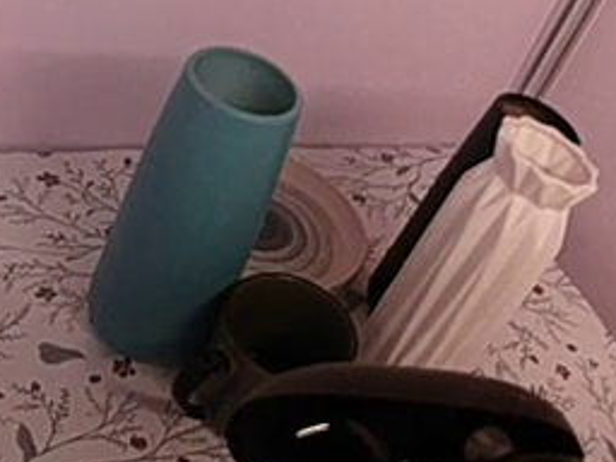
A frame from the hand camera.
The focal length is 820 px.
Please tell me the depth of the dark mug seen at (277, 323) as seen from the camera. Use a full sentence. From the look of it, the dark mug seen at (277, 323) is 0.542m from the camera.
The tall teal cup seen at (208, 172) width? Use a full sentence. The estimated width of the tall teal cup seen at (208, 172) is 0.079m.
In the actual world, the tall teal cup seen at (208, 172) is how far from the dark mug seen at (277, 323)? Use a full sentence. distance from the tall teal cup seen at (208, 172) to the dark mug seen at (277, 323) is roughly 0.134m
